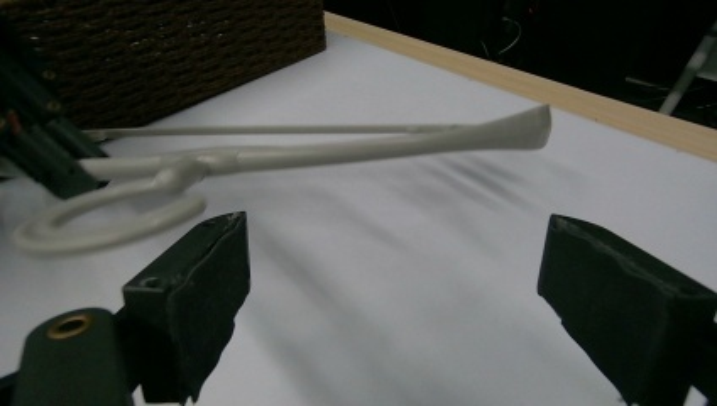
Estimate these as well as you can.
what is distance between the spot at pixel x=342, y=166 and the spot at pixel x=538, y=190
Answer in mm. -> 154 mm
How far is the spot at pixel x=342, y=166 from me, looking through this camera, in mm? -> 309 mm
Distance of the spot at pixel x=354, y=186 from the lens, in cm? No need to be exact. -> 29 cm
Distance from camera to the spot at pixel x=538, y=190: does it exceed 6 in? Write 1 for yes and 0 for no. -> 1
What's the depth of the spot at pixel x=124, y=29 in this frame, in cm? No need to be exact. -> 32 cm
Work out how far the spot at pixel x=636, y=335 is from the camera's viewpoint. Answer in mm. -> 69 mm
